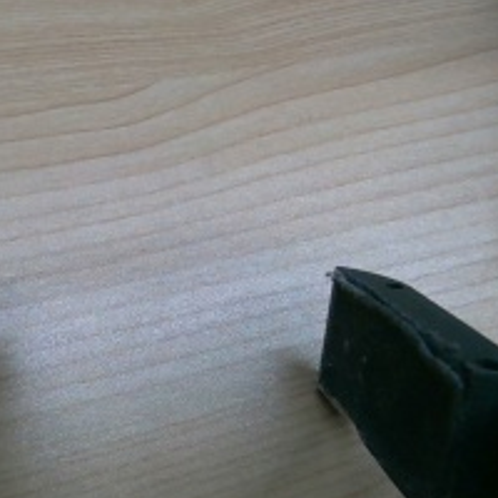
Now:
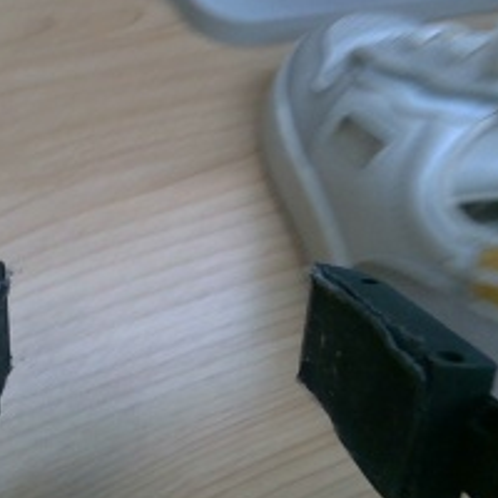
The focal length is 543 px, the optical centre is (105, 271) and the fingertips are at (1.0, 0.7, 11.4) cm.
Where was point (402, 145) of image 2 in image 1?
out of view
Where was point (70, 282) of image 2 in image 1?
[295, 173]
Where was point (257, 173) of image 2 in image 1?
out of view
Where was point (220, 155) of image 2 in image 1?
[480, 40]
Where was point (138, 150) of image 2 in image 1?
[373, 31]
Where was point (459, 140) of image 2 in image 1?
out of view
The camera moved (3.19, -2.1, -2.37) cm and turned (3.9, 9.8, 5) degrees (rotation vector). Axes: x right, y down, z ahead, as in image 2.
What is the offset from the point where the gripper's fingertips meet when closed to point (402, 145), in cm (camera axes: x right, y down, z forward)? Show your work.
Match in image 1: out of view, so can't triangulate
Estimated depth ≈ 14.9 cm
Right of the camera = (x - centre x) · depth / focal length = (402 - 105) · 14.9 / 543 = 8.1 cm
Down from the camera = (y - centre y) · depth / focal length = (145 - 271) · 14.9 / 543 = -3.5 cm
From the fingertips = (right, down, depth) - fingertips = (8.1, -3.5, 14.9) - (1.0, 0.7, 11.4) = (7.1, -4.2, 3.5) cm
Between the fingers? no
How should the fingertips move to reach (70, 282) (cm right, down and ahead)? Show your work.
Match in image 1: (295, 173)
Lens distortion: small
Without the rotation = (295, 173) rotated by (-3.9, -9.8, -5) degrees = (187, 203)
Disparity in x = 187 - 70 = 117 px
Pixels from centre = 187 - 105 = 82 px
Depth = (focal length · move right - pixels from centre · move ahead) / disparity = (543 · 3.19 - 82 · (-2.37)) / 117 = (1732.17 - (-194.34)) / 117 = 1926.51 / 117 = 16.5 cm
Right of the camera = (x - centre x) · depth / focal length = (70 - 105) · 16.5 / 543 = -1.1 cm
Down from the camera = (y - centre y) · depth / focal length = (282 - 271) · 16.5 / 543 = 0.3 cm
From the fingertips = (right, down, depth) - fingertips = (-1.1, 0.3, 16.5) - (1.0, 0.7, 11.4) = (-2.1, -0.4, 5.1) cm
Between the fingers? no
